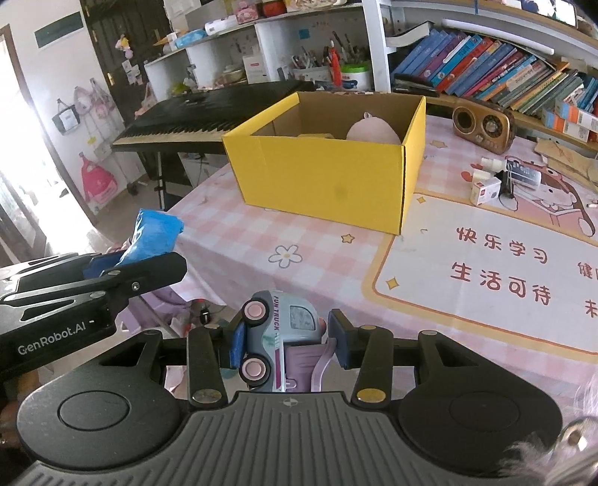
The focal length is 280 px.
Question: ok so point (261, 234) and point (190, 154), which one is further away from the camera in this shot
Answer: point (190, 154)

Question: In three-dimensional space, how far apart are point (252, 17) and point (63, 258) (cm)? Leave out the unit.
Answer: 95.7

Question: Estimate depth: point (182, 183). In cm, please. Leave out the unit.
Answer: 183.1

